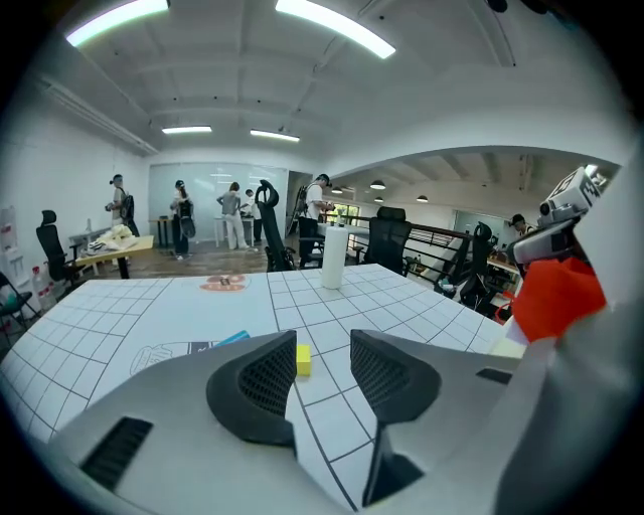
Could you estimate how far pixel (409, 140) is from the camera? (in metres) ~2.00 meters
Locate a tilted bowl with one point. This photo doesn't show any tilted bowl.
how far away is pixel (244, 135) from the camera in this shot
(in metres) ~3.56 meters
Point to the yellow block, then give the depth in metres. (303, 359), 0.17 meters
